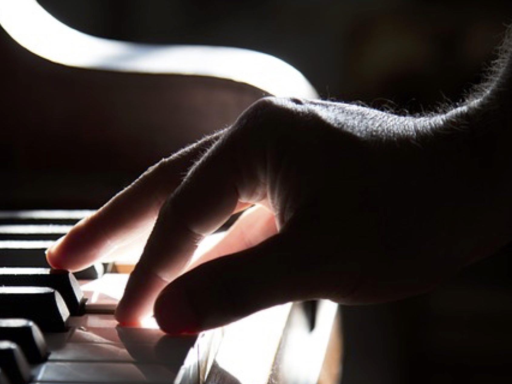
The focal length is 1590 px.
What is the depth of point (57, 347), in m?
0.587
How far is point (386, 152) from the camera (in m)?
0.627
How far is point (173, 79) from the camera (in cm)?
76.6
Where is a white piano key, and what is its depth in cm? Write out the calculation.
Position in the image: (105, 374)
Endpoints: (36, 372), (177, 375)
Span in pixels = √((177 − 36)² + (375 − 372)²) = 141 px
Physical span ≈ 5.0 cm
Distance = focal length × physical span ÷ span in pixels = 1590 × 5.0 ÷ 141 = 56.4 cm
